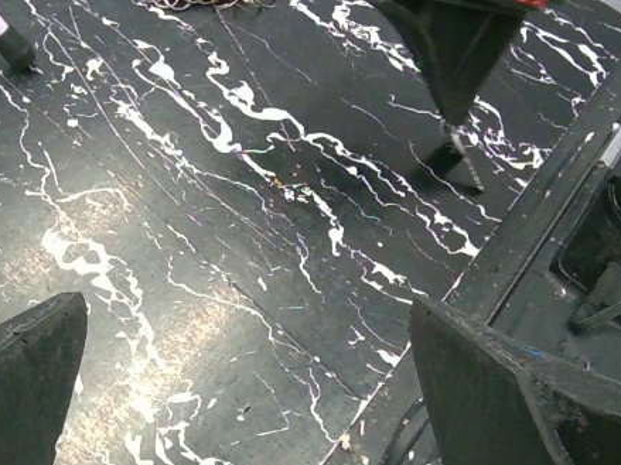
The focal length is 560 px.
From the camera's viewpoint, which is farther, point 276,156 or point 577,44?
point 577,44

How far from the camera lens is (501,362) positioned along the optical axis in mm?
100

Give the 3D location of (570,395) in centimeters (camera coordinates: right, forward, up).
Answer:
(3.8, 8.5, -2.4)

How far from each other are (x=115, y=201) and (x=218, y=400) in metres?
0.138

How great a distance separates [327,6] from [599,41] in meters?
0.276

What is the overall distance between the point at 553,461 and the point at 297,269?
0.267 meters

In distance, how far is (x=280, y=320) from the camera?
12.82 inches

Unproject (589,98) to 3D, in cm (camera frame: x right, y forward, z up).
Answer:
(24.5, 51.6, 11.9)

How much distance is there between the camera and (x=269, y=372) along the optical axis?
12.13 inches

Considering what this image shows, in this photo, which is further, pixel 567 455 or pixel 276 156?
pixel 276 156

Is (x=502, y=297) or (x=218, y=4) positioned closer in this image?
(x=502, y=297)

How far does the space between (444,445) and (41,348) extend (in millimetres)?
92

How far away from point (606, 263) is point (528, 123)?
0.435 ft

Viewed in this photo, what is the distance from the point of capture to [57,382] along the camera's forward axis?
122 millimetres

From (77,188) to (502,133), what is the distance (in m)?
0.329

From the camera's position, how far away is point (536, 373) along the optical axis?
0.094m

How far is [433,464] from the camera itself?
313 millimetres

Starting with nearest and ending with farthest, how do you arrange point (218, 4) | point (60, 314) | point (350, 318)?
point (60, 314) < point (350, 318) < point (218, 4)

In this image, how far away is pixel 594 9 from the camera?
594 mm

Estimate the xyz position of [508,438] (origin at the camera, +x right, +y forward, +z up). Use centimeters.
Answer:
(3.3, 9.7, -3.5)

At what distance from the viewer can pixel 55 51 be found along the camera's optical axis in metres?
0.381

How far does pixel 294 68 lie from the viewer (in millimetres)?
436

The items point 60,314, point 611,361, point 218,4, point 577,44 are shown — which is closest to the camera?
point 60,314
